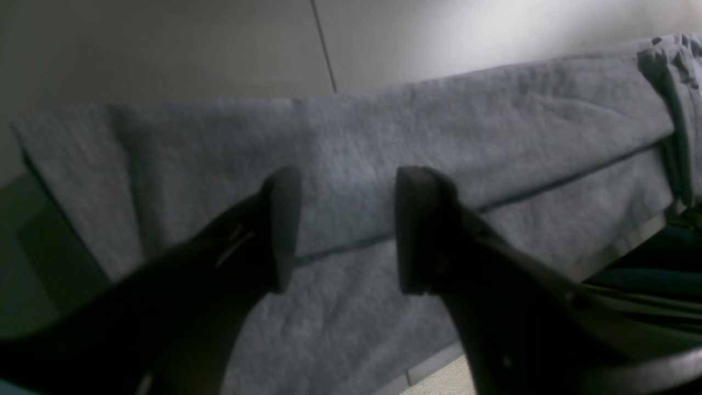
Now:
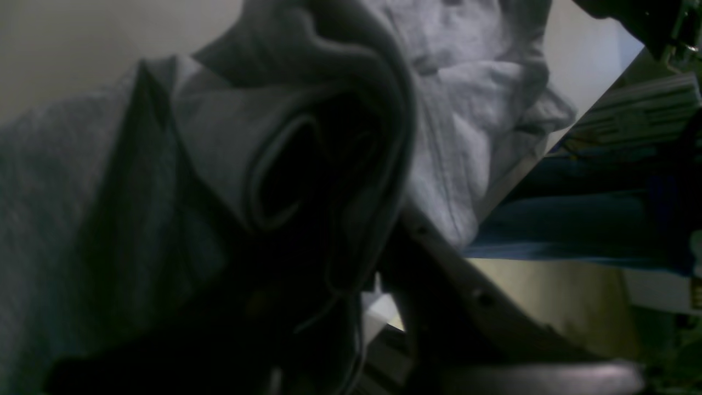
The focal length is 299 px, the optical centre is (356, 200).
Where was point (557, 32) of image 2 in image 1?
out of view
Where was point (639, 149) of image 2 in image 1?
out of view
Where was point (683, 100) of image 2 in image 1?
out of view
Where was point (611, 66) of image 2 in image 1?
out of view
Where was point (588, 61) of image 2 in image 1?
out of view
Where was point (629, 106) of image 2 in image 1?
out of view
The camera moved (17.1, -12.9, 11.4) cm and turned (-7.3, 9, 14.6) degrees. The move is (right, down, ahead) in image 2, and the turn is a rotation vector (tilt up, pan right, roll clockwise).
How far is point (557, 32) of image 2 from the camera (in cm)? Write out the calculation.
Same point in image 1: out of view, so can't triangulate
Depth ≈ 33.2 cm
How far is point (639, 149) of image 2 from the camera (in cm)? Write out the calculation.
Same point in image 1: out of view, so can't triangulate
Depth ≈ 62.7 cm
